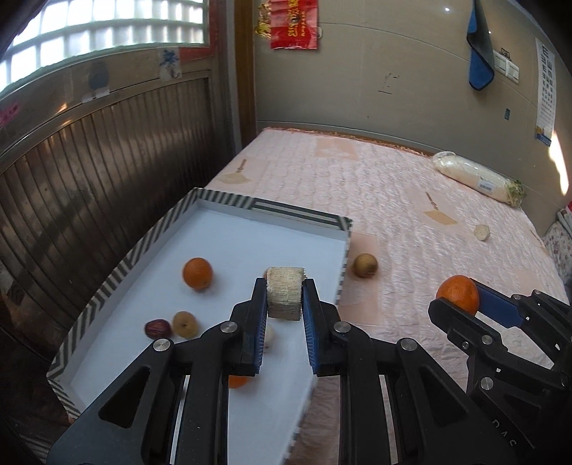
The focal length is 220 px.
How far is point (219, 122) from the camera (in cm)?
60.4
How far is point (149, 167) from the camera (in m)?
0.382
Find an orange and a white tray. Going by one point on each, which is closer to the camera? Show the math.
Orange: pixel (197, 272), depth ≈ 20.0 cm
White tray: pixel (243, 234), depth ≈ 27.8 cm
Comparison: 20.0 < 27.8
Closer to the camera: orange
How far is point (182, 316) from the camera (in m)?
0.169
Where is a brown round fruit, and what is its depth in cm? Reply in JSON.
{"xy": [185, 327], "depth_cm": 16.4}
